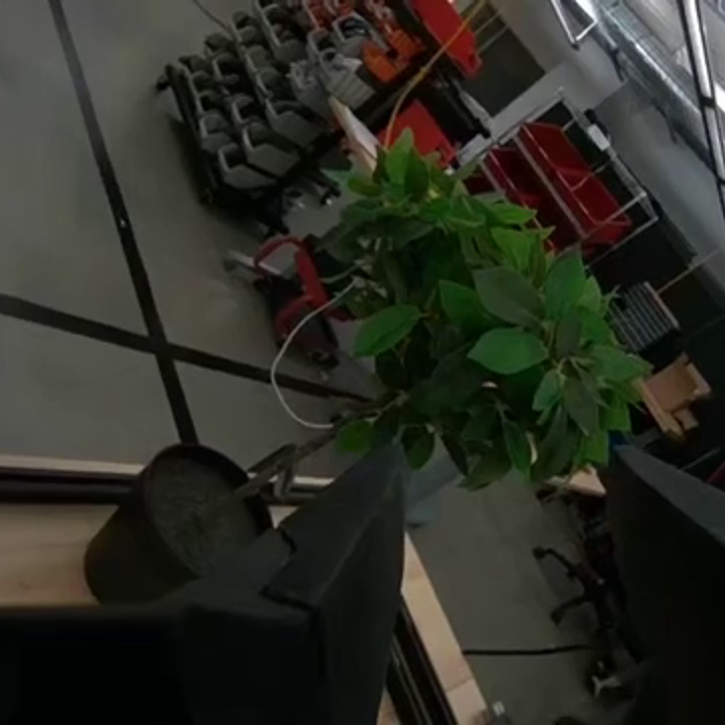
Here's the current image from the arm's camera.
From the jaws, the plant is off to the right as seen in the photo.
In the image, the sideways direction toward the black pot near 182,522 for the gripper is left.
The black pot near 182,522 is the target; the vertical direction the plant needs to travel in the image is down.
